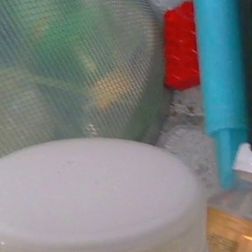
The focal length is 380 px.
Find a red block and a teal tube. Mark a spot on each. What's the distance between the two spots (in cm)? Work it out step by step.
Red block: pixel (179, 46), depth ≈ 28.7 cm
Teal tube: pixel (214, 32), depth ≈ 25.1 cm
Offset in the image plane ≈ 1.5 cm
Depth offset = 28.7 - 25.1 = 3.6 cm
Distance = sqrt(offset in the image plane^2 + depth offset^2) = sqrt(1.5^2 + 3.6^2) = 3.9 cm
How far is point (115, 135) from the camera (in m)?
0.280
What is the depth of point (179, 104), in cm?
30.1
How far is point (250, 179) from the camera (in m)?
0.209
